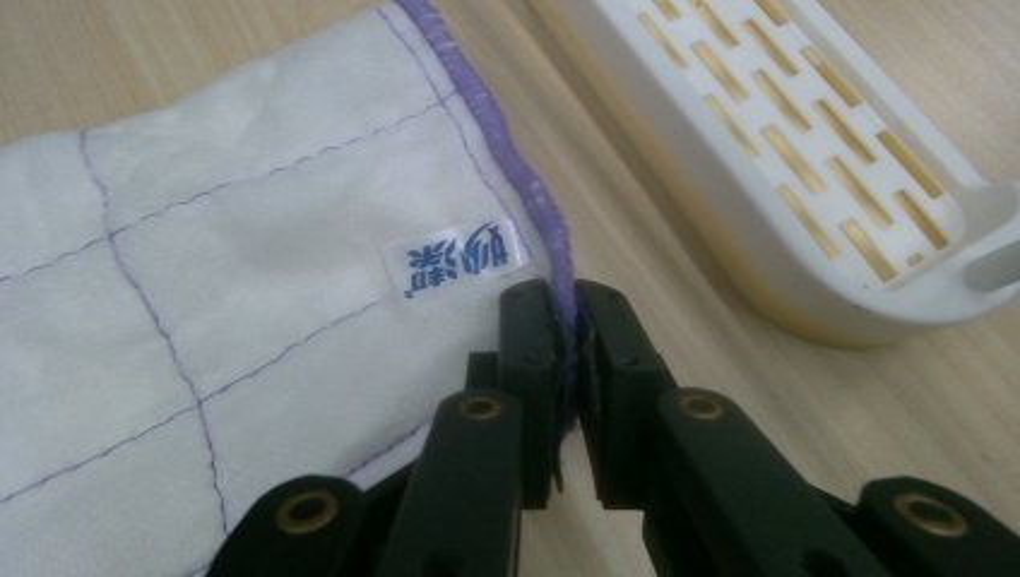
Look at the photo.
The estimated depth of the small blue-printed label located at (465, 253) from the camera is 104 mm.
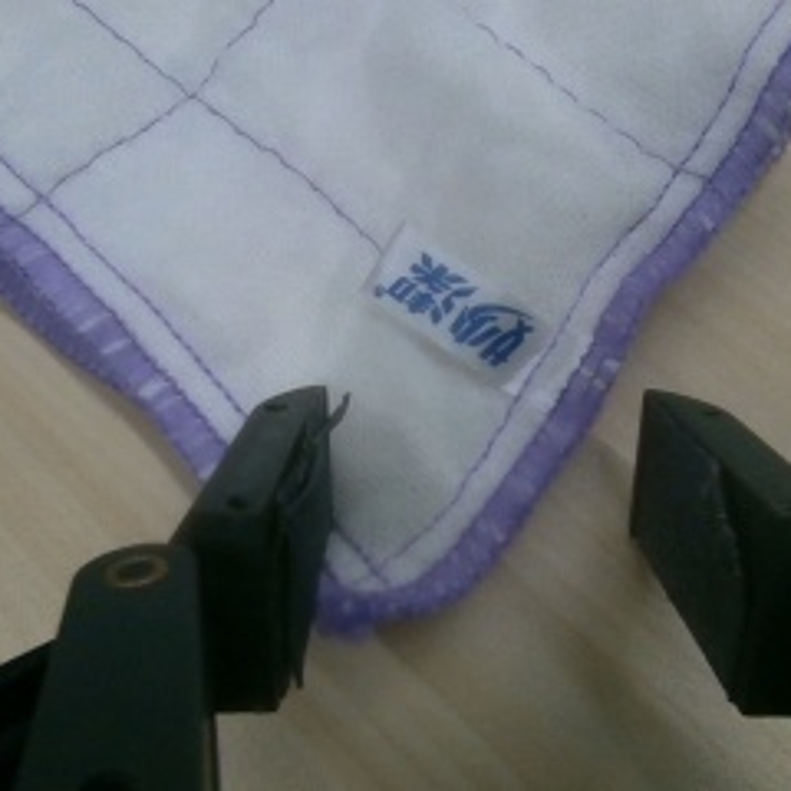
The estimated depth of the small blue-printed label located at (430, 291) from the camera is 103 mm.
